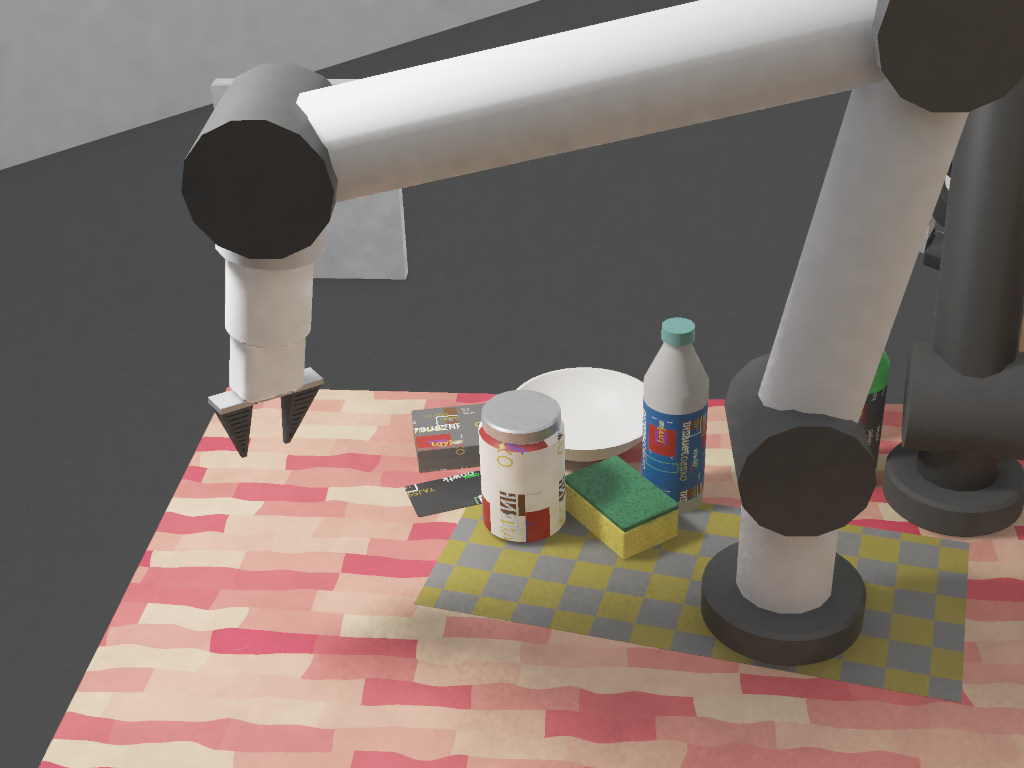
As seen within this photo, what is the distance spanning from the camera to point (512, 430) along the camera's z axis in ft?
4.170

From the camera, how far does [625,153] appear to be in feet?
13.774

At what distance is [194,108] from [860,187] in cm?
390.8

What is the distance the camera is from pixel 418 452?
4.678ft

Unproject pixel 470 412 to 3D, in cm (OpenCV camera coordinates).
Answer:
(-4.3, 3.0, 148.2)

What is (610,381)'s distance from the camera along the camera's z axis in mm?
1520

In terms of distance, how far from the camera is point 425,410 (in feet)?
4.883

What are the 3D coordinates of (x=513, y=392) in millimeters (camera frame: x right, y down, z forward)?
(1, 8, 1325)

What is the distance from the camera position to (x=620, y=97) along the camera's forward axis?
95.9cm

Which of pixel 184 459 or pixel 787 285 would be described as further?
pixel 787 285

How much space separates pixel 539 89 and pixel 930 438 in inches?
21.74

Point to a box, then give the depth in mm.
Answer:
(447, 437), 1444 mm

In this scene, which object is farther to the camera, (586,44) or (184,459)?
(184,459)

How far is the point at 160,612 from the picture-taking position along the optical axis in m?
1.268

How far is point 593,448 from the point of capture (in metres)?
1.397

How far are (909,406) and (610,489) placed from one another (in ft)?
0.930

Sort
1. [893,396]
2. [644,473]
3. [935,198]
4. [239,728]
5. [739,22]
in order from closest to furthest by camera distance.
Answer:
1. [739,22]
2. [935,198]
3. [239,728]
4. [644,473]
5. [893,396]

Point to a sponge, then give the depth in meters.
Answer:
(621, 506), 1.318 meters

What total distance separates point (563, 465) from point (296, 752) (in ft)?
1.192
